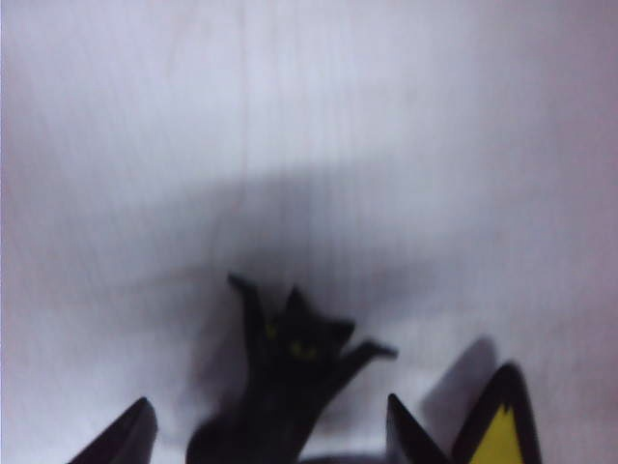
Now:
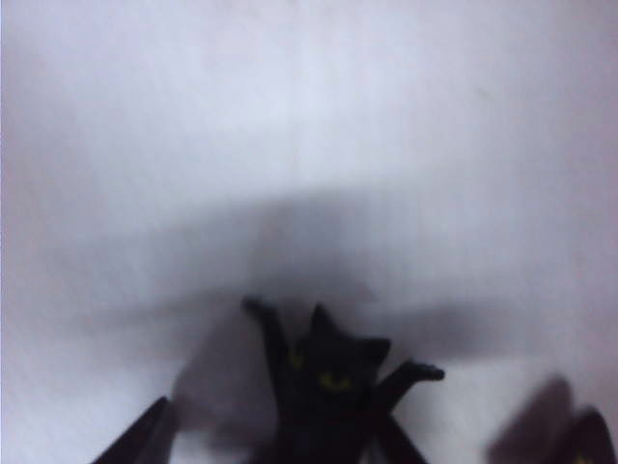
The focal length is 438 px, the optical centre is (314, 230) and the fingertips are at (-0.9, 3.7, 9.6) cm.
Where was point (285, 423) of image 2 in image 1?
[254, 387]
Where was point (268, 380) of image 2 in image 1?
[244, 349]
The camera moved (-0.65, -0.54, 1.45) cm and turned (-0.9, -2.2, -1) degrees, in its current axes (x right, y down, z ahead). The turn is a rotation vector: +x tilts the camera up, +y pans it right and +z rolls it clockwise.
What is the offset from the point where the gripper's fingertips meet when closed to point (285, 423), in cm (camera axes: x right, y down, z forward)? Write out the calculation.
In image 1: (254, 387)
Lens distortion: small
Corrected for the turn = (254, 387) rotated by (0.9, 2.2, 1) degrees = (269, 378)
Shift in y = 378 - 423 = -45 px
Pixels from centre = 378 - 230 = 148 px
Depth = (focal length × move down - pixels from centre × move ahead) / shift = (438 × (-0.54) - 148 × 1.45) / (-45) = (-236.52 - 214.6) / (-45) = -451.12 / (-45) = 10.0 cm
Right of the camera = (x - centre x) × depth / focal length = (285 - 314) × 10.0 / 438 = -0.7 cm
Down from the camera = (y - centre y) × depth / focal length = (423 - 230) × 10.0 / 438 = 4.4 cm
From the fingertips = (right, down, depth) - fingertips = (-0.7, 4.4, 10.0) - (-0.9, 3.7, 9.6) = (0.2, 0.7, 0.4) cm
Between the fingers? yes
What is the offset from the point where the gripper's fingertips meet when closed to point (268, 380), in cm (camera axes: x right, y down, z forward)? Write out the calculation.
In image 1: (244, 349)
Lens distortion: small
Corrected for the turn = (244, 349) rotated by (0.9, 2.2, 1) degrees = (259, 340)
Shift in y = 340 - 380 = -40 px
Pixels from centre = 340 - 230 = 110 px
Depth = (focal length × move down - pixels from centre × move ahead) / shift = (438 × (-0.54) - 110 × 1.45) / (-40) = (-236.52 - 159.5) / (-40) = -396.02 / (-40) = 9.9 cm
Right of the camera = (x - centre x) × depth / focal length = (268 - 314) × 9.9 / 438 = -1.0 cm
Down from the camera = (y - centre y) × depth / focal length = (380 - 230) × 9.9 / 438 = 3.4 cm
From the fingertips = (right, down, depth) - fingertips = (-1.0, 3.4, 9.9) - (-0.9, 3.7, 9.6) = (-0.1, -0.3, 0.3) cm
Between the fingers? yes
